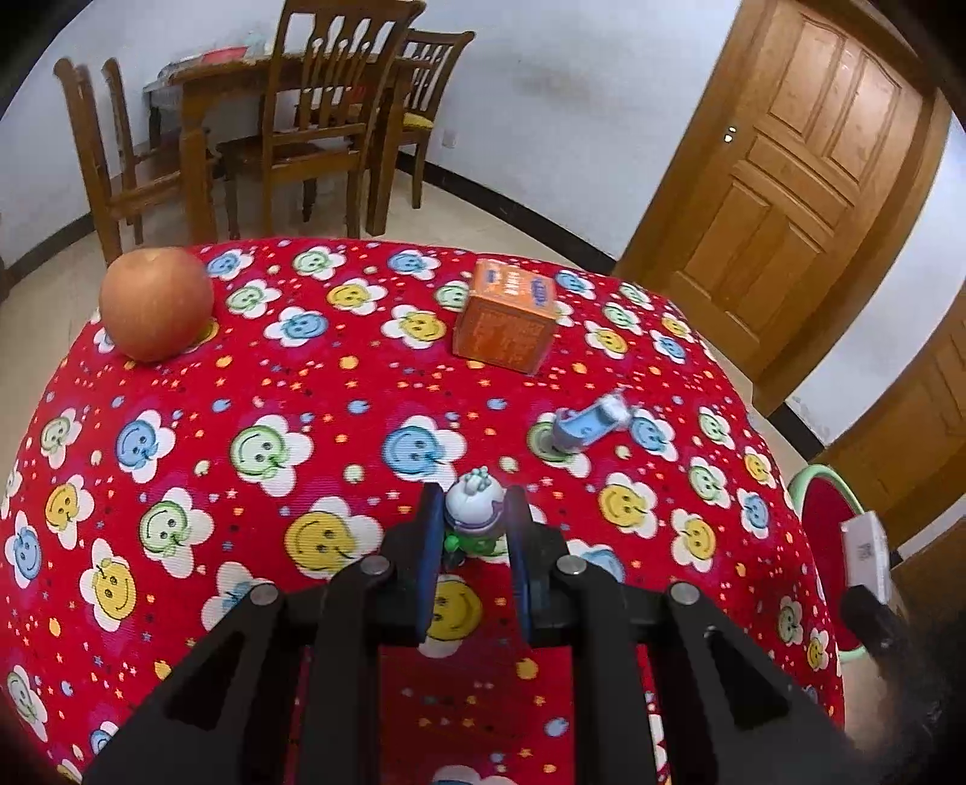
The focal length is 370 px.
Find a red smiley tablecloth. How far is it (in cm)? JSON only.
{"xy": [254, 393], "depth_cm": 16.3}
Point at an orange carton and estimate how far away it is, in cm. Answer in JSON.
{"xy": [506, 323], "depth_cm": 19.5}
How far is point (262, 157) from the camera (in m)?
0.686
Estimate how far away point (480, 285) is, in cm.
18.9
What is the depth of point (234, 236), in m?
1.098
